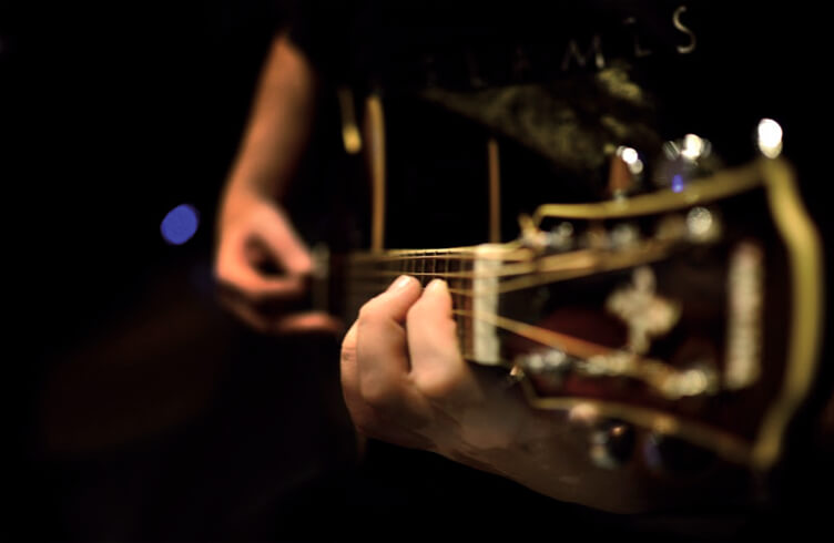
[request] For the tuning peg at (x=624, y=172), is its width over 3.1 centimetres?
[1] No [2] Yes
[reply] 1
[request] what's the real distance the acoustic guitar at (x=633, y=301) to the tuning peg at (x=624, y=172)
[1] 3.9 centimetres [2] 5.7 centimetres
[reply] 2
